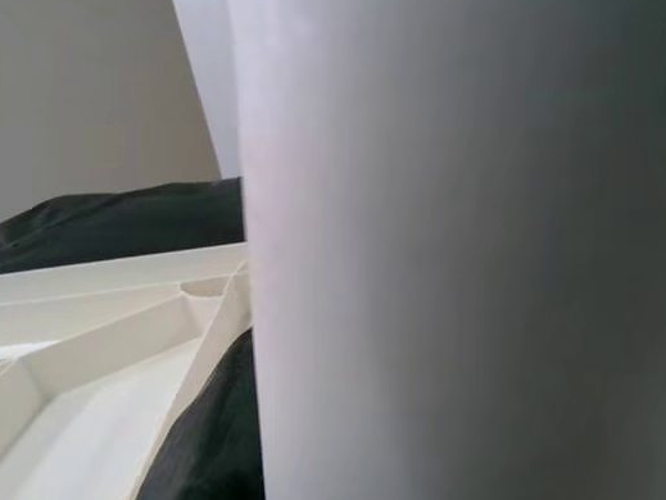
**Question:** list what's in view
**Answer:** large smooth grey surface, off-white ridged tray-like piece, dark fabric-like material, plain wall-like background

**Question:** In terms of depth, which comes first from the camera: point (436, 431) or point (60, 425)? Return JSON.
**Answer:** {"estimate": "point (436, 431)"}

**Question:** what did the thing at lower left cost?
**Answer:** can't tell from the photo

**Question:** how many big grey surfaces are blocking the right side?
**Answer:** one

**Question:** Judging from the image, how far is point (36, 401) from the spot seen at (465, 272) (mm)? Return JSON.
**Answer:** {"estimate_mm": 276}

